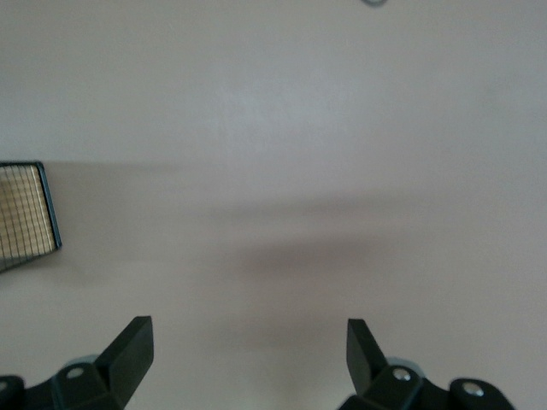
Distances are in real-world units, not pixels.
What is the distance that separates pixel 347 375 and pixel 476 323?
251mm

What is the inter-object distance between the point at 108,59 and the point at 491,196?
67.3 cm

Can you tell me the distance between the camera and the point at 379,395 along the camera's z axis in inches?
3.78

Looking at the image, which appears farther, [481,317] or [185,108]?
[481,317]

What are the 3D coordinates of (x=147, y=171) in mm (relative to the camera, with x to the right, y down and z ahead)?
(-218, -60, 561)

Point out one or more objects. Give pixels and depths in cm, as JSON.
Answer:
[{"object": "basket", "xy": [26, 214], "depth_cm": 55.0}]

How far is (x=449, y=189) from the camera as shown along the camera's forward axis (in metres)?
0.550

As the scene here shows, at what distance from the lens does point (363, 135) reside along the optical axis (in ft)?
1.773

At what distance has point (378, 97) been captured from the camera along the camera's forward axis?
530 mm

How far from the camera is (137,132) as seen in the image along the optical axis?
55.1 centimetres

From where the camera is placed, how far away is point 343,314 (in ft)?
1.945

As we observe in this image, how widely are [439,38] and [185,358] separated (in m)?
0.701

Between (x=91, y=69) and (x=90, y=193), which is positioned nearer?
(x=91, y=69)

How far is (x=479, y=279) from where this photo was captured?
575mm

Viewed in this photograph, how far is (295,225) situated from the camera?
0.568m

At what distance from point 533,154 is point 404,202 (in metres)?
0.221

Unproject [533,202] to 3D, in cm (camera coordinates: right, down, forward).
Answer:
(43.3, -0.6, 55.0)
